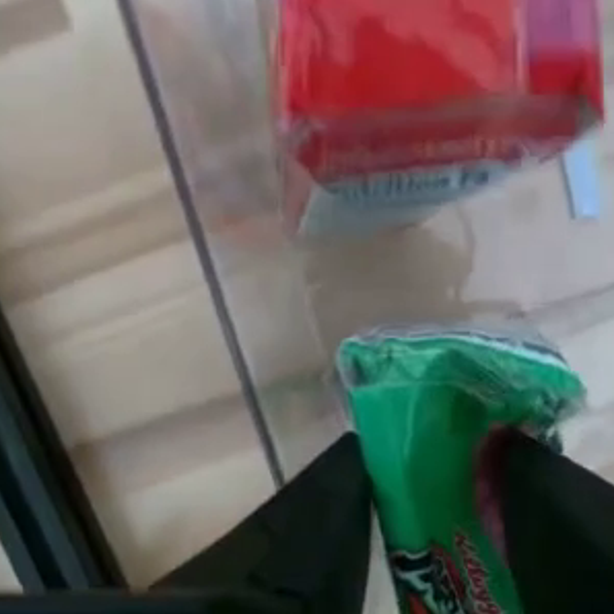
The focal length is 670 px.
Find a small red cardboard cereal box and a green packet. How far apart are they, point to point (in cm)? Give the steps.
Small red cardboard cereal box: pixel (439, 66), depth: about 7.4 cm
Green packet: pixel (444, 384), depth: about 9.5 cm
Difference across the image: about 3.6 cm
Depth difference = 9.5 - 7.4 = 2.1 cm
Straight-line distance = sqrt(difference across the image^2 + depth difference^2) = sqrt(3.6^2 + 2.1^2) = 4.2 cm
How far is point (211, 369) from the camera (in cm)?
20.8
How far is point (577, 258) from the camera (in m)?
0.21
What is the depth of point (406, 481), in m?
0.09
